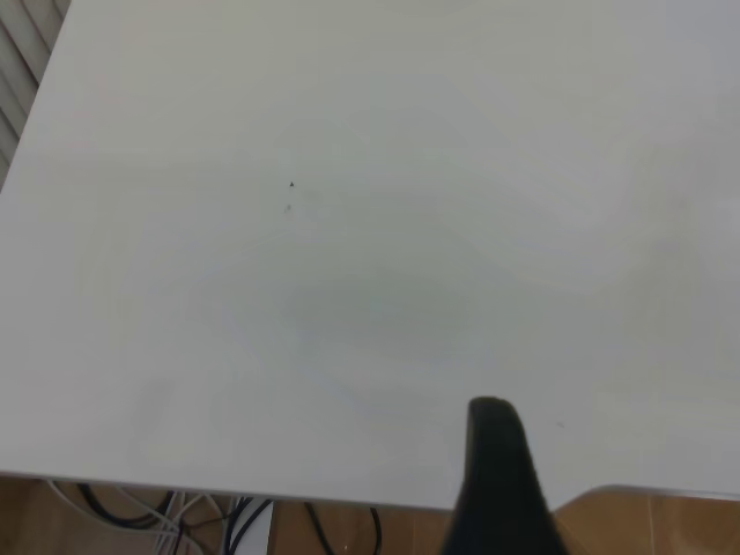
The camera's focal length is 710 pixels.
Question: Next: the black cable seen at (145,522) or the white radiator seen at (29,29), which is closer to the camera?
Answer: white radiator

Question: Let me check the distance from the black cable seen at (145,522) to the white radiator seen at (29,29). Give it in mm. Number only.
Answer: 1285

